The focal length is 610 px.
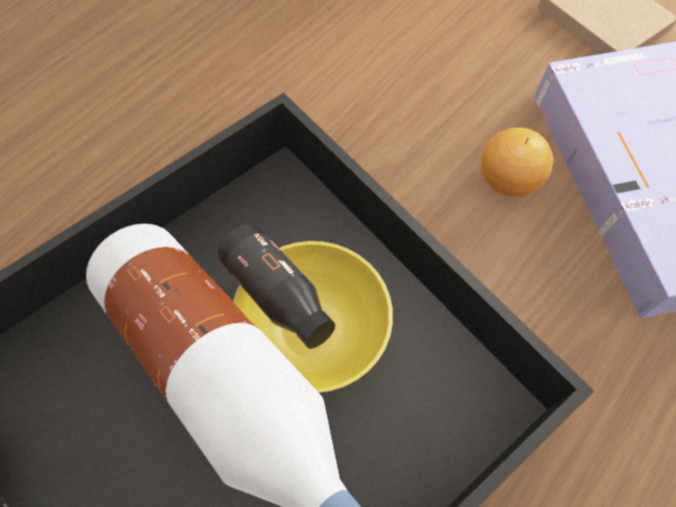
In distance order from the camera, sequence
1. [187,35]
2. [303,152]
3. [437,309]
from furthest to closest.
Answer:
1. [187,35]
2. [303,152]
3. [437,309]

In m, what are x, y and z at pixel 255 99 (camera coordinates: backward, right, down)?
(-0.711, -0.098, -0.181)

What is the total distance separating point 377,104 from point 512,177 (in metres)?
0.190

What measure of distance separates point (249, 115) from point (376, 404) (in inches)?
12.07

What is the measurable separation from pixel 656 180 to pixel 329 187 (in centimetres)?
32.4

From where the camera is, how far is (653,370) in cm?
57.5

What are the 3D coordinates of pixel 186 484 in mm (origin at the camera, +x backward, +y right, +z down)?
(-516, -130, 197)

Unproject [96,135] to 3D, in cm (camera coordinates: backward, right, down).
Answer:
(-68.2, -27.5, -13.4)

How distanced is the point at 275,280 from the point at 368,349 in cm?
11.8

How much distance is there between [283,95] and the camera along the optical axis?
61.8cm

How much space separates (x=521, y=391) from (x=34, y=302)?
46.4cm

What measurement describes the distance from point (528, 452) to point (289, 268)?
235 millimetres

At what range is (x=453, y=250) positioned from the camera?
62.7cm

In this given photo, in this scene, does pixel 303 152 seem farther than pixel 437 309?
Yes

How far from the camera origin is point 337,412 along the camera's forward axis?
1.793ft

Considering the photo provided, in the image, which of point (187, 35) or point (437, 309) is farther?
point (187, 35)

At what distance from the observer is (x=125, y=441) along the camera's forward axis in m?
0.530

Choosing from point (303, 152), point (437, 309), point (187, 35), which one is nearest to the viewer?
point (437, 309)

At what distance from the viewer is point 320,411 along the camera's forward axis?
1.371ft

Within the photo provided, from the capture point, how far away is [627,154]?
0.618 metres

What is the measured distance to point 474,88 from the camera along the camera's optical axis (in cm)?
72.6

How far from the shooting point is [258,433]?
38.8 cm
